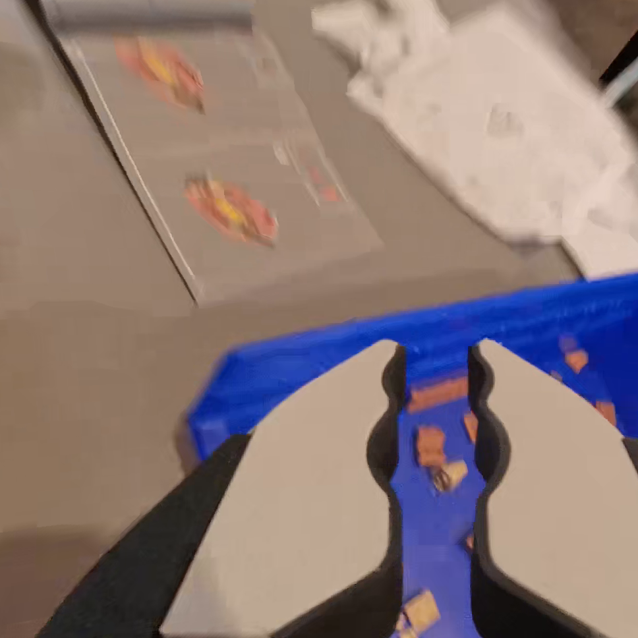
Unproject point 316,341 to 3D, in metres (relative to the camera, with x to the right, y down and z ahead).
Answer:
(0.002, 0.010, 0.210)

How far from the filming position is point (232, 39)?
397mm

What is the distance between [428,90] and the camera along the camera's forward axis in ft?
1.41

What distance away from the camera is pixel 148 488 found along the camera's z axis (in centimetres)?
26.9

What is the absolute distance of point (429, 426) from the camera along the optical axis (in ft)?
1.02

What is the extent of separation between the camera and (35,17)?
38.5 centimetres

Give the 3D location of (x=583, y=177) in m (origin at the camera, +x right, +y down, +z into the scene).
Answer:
(0.219, -0.115, 0.413)

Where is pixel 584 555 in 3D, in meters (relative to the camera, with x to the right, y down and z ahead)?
(0.036, 0.032, 0.063)

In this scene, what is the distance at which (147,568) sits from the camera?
74 millimetres

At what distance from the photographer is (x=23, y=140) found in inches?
13.50

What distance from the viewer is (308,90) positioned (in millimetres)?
417

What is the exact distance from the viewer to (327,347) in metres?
0.22
